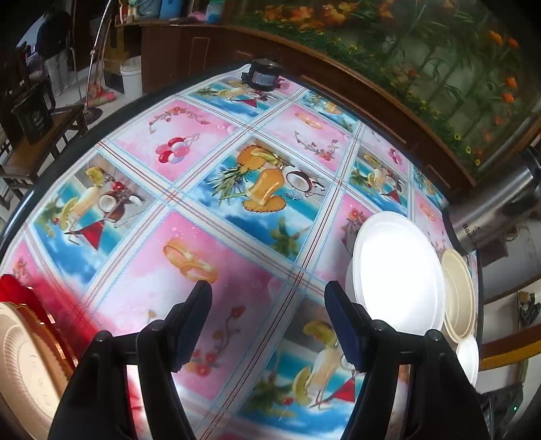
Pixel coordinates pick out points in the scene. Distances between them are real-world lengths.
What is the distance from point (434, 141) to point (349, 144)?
2.993 ft

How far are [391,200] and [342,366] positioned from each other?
0.252 metres

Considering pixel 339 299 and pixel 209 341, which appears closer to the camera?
pixel 339 299

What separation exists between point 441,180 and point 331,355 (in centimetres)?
126.6

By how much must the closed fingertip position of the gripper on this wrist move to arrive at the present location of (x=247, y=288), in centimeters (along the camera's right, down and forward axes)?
(-1.7, 1.5, 4.0)

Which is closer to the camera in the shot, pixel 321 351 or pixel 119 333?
pixel 119 333

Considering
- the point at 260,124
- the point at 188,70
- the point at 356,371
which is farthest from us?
the point at 188,70

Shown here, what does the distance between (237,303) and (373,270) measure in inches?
5.91

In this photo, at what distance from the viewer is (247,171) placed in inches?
8.94

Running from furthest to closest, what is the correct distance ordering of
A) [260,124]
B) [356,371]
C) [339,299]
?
[260,124]
[356,371]
[339,299]

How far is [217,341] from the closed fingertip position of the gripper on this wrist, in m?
0.067

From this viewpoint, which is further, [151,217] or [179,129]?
[179,129]

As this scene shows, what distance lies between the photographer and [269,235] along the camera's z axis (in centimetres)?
19.9

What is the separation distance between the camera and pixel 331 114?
357 millimetres

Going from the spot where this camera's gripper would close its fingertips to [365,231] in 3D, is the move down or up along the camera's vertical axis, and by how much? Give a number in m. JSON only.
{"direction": "up", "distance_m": 0.033}

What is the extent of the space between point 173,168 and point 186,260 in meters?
0.104

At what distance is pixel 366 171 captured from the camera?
0.301 metres

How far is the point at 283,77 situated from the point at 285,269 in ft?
1.397

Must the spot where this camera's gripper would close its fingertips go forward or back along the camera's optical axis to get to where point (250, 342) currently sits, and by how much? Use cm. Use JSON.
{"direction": "forward", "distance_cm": 2.0}

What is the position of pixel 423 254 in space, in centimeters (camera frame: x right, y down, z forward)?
(18.2, 2.9, 19.3)

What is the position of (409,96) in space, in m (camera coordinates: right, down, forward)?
(0.723, -0.674, 0.714)

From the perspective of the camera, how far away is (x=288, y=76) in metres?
0.392

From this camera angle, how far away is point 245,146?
245 millimetres

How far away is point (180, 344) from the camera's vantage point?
0.217 ft

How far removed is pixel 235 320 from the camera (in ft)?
0.513

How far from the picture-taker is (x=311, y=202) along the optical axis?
23.3cm

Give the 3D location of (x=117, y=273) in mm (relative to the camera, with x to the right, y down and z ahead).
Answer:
(-128, 38, 141)
